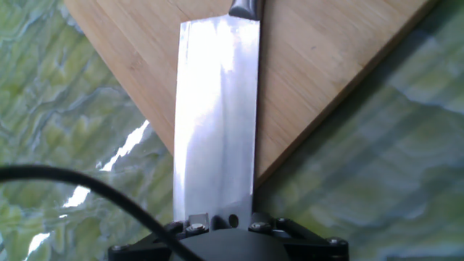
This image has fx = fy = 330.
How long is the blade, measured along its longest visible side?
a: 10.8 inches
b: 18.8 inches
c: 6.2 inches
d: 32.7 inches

c: 6.2 inches

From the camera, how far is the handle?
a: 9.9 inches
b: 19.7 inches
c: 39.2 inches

a: 9.9 inches

